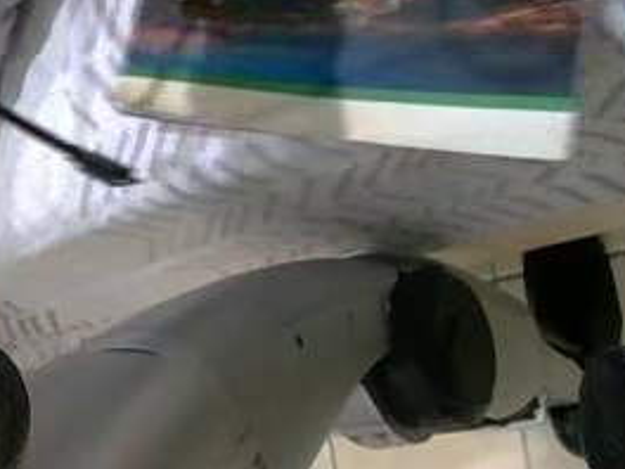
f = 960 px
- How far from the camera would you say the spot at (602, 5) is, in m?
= 0.307
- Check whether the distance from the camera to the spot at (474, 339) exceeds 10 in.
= yes
